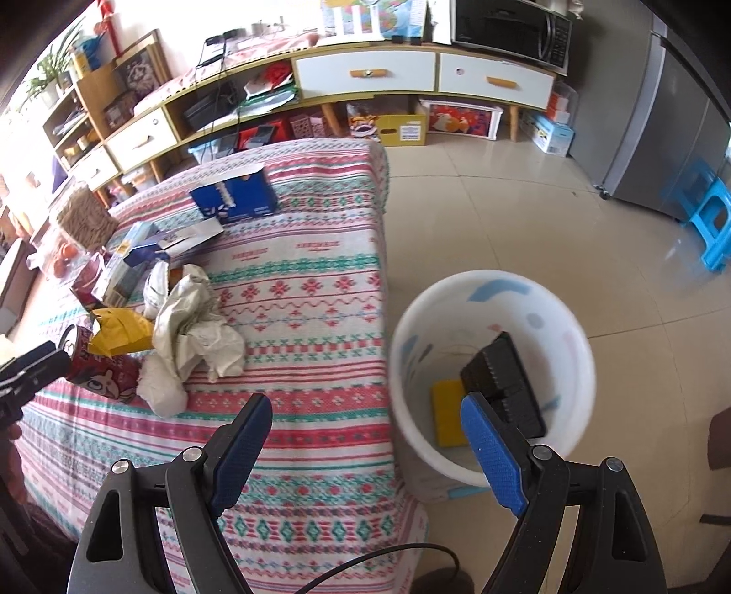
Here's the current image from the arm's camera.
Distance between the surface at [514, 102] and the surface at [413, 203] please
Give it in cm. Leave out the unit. 68.3
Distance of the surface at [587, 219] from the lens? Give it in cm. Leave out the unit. 69.5
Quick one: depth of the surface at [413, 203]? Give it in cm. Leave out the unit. 73.5
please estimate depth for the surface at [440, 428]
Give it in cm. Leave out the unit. 32.6
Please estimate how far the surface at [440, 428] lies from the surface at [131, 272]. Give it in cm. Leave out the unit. 43.1
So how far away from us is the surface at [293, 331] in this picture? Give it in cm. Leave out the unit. 21.7
